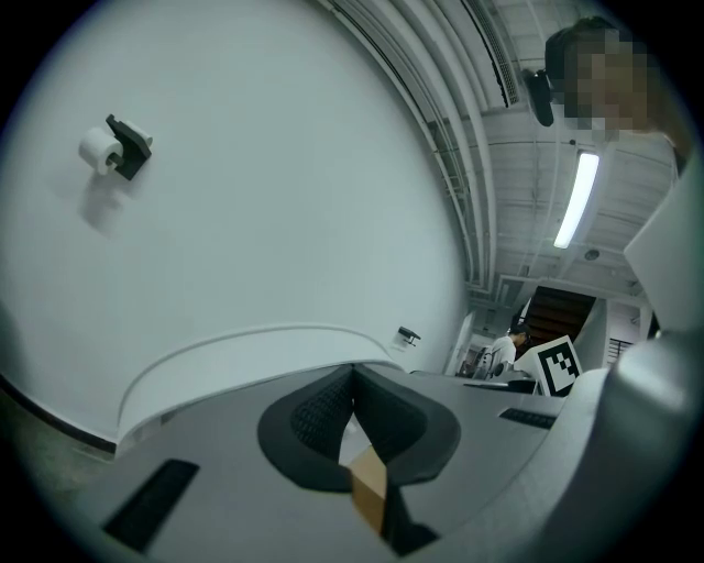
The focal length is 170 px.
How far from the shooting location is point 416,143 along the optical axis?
103.2 centimetres

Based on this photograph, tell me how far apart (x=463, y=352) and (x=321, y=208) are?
5057 millimetres

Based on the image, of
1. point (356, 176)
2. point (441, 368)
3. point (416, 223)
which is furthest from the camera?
point (441, 368)

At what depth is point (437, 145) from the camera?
1.17 meters

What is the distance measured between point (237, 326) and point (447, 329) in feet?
9.22

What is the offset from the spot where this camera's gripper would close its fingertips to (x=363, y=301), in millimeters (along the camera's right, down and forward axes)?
(74, 50, 770)

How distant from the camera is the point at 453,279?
84.01 inches

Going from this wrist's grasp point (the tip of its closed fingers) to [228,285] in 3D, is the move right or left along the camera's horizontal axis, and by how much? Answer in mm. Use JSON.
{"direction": "left", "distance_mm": 376}

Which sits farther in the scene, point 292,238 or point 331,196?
point 331,196

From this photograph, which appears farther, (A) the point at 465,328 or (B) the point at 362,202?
(A) the point at 465,328

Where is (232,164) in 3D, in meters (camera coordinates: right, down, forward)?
(-0.351, -0.361, 0.381)

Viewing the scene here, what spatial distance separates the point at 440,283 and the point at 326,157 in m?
1.68

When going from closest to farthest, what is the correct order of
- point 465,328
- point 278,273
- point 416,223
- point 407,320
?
point 278,273 → point 416,223 → point 407,320 → point 465,328

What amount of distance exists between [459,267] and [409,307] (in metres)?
1.63

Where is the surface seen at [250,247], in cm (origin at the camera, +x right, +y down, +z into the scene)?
(-30.9, -11.0, 47.6)

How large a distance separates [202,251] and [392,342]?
122.1 cm

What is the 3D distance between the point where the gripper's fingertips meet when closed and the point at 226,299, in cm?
51.3

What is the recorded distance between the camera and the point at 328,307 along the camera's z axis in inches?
28.60

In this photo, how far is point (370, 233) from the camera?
0.83m

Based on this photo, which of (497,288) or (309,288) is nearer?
(309,288)

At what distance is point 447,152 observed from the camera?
45.50 inches

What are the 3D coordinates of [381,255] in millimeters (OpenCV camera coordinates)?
(186, -152, 921)

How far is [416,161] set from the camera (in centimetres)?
105.5

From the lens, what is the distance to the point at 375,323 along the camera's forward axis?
992mm

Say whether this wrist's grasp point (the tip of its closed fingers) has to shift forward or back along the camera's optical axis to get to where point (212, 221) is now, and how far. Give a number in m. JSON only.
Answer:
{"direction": "forward", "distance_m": 0.277}

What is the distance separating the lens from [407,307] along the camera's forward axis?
125.4 centimetres

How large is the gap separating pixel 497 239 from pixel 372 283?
239.3 centimetres
